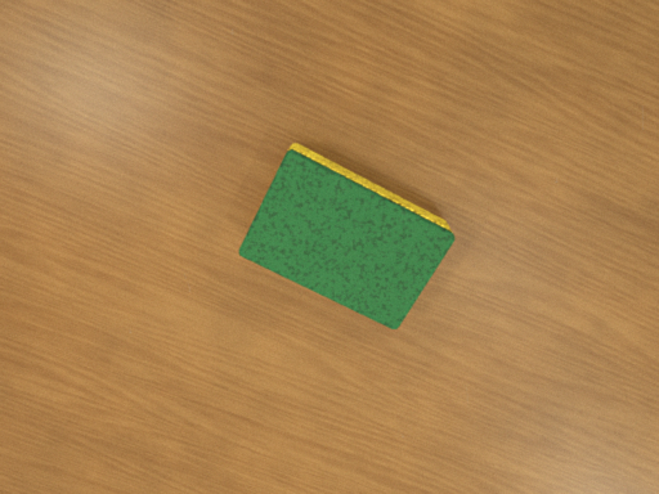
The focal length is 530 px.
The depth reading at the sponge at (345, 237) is 27.2 centimetres.
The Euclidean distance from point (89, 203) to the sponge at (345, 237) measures 14.7 centimetres.
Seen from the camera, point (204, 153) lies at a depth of 28.6 centimetres.
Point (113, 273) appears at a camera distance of 31.2 centimetres.
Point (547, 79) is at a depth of 26.7 centimetres.
